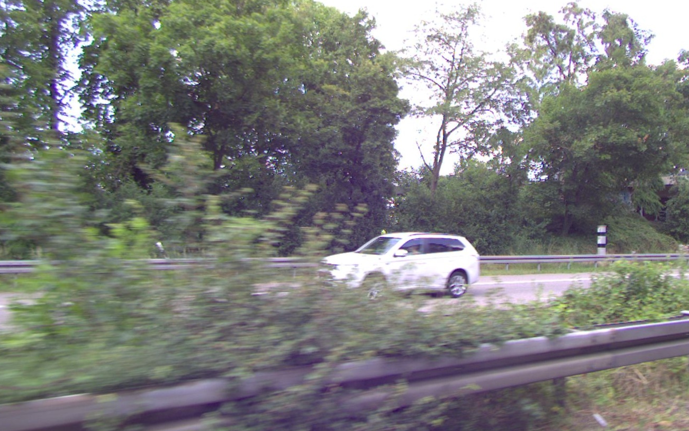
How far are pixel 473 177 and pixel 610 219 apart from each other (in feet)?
30.0

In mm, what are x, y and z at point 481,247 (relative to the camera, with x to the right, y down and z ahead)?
(3857, 859, 14536)

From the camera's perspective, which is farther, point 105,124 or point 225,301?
point 105,124

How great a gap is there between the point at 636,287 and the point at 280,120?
1381 centimetres

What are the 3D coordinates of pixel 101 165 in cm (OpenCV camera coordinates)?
(-852, -168, 1850)

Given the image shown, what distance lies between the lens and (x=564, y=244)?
88.6 ft

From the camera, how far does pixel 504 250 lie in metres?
14.9

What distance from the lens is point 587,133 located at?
81.4 ft

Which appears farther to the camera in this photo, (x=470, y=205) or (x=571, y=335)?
(x=470, y=205)

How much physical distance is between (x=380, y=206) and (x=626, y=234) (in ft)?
62.0

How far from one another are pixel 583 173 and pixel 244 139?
2198 centimetres

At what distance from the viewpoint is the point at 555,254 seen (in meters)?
24.0

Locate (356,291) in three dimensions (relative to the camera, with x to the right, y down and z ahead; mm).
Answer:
(70, 431, 3060)

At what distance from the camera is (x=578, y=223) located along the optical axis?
32.0 m

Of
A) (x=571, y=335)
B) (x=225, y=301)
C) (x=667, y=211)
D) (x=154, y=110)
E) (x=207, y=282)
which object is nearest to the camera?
(x=225, y=301)

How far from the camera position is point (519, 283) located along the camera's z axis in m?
16.3

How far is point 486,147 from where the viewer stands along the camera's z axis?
25.4 metres

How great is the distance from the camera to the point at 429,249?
1367 centimetres

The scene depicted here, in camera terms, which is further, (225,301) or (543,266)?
(543,266)

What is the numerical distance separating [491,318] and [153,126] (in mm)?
16185

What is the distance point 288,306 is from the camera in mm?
2952

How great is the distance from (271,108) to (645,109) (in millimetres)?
18908

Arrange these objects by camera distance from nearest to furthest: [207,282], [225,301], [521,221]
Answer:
[225,301], [207,282], [521,221]
